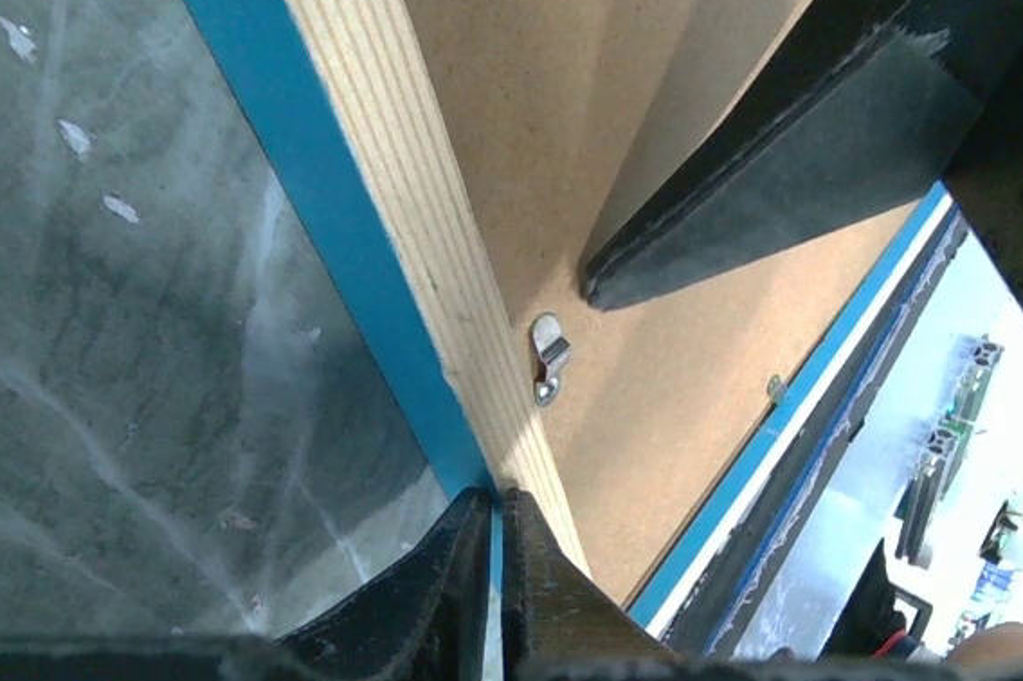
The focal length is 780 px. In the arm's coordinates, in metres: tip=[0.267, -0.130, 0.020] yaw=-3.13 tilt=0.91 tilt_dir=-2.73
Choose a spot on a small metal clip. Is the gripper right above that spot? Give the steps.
Small metal clip: at (553, 350)
Going straight down, the gripper lands at: (440, 469)
Gap right in the picture ≈ 0.023 m
Gap up in the picture ≈ 0.022 m
Picture right, in the arm's axes = (cos(yaw), sin(yaw)) = (cos(-3.13), sin(-3.13)) = (-1.000, -0.012)
Picture up, in the arm's axes = (-sin(yaw), cos(yaw)) = (0.012, -1.000)
Move = gap right · picture right + gap up · picture up = 0.023 · (-1.000, -0.012) + 0.022 · (0.012, -1.000) = (-0.023, -0.022) m
Goal = tip + move = (0.267, -0.130) + (-0.023, -0.022) = (0.244, -0.152) m
Length of the move = √((-0.023)² + (-0.022)²) = 0.032 m
Lined up (within 0.02 m)? 0.032 ≥ 0.02, so no
